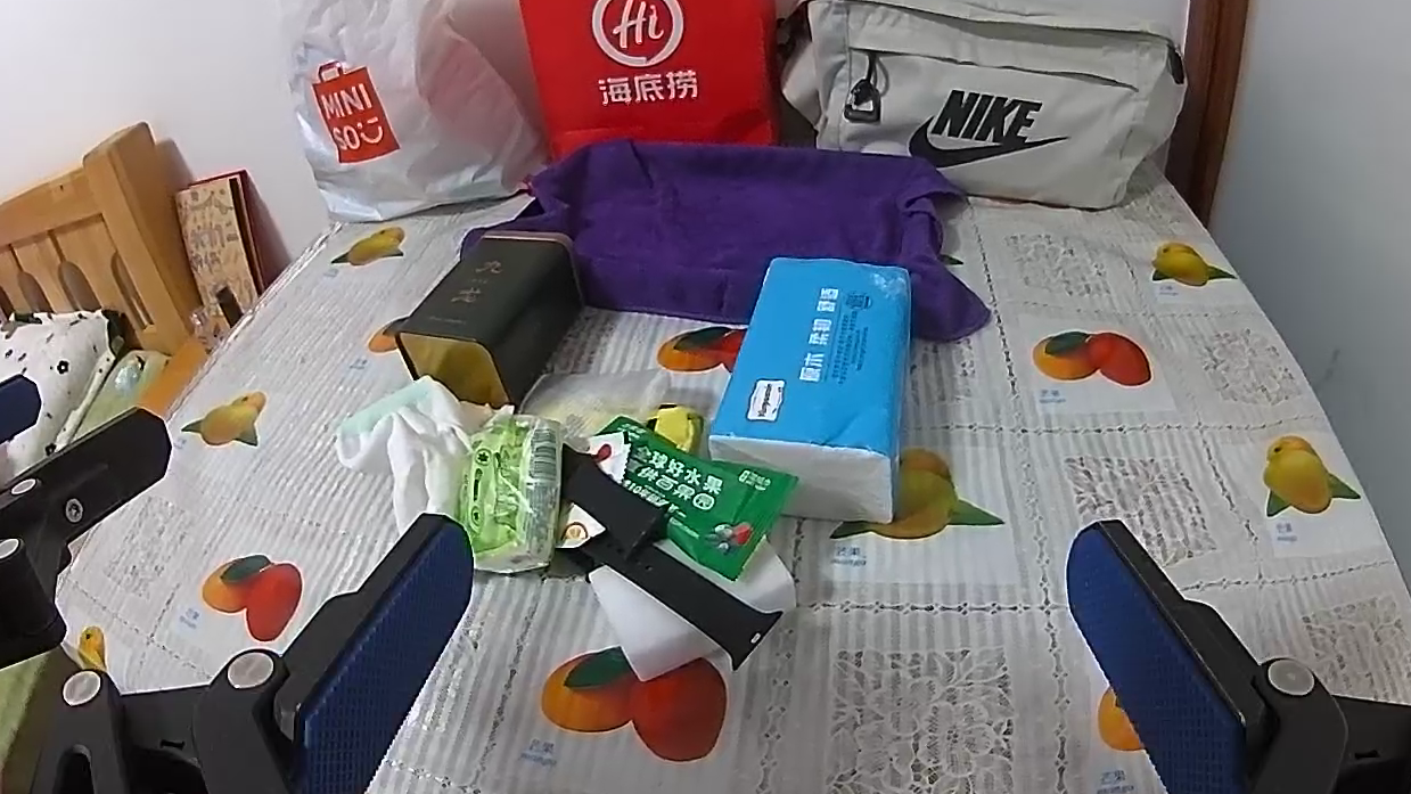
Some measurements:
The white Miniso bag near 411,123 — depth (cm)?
56.9 cm
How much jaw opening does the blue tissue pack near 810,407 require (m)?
0.088 m
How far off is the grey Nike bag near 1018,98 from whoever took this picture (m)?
0.559 m
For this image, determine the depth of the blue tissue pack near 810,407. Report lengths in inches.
13.3 in
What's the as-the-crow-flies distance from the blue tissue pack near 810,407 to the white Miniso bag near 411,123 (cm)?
47.6 cm
